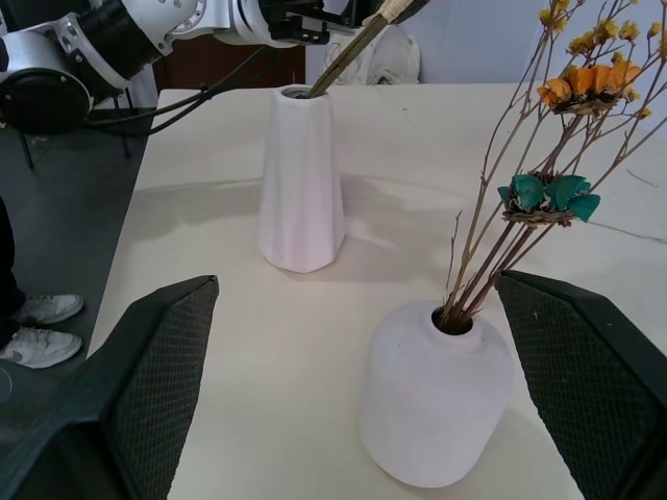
What's the depth to the spot at pixel column 549, row 407 in cm? Format: JSON
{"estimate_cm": 8}

What's the depth to the spot at pixel column 538, row 398 in cm? Format: JSON
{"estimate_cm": 8}

What's the depth to the spot at pixel column 404, row 188 in cm? Format: JSON
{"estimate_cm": 48}

What's the depth to the spot at pixel column 292, row 304 in cm? Format: JSON
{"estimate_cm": 34}

What's the depth to the spot at pixel column 443, row 453 in cm? Format: JSON
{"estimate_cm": 20}

